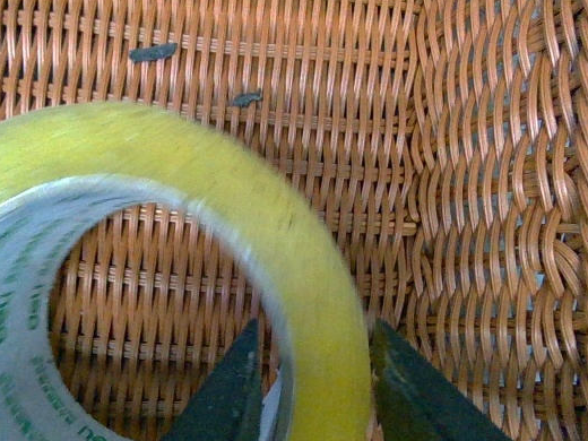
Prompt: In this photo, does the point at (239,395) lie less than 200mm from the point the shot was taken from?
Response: yes

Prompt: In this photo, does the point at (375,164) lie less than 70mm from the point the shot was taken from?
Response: no

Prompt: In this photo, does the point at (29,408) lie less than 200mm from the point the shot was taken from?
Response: yes

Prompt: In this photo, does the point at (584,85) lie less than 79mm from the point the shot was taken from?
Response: no

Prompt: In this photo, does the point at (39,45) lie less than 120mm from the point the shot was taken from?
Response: no

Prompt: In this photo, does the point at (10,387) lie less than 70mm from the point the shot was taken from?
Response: no

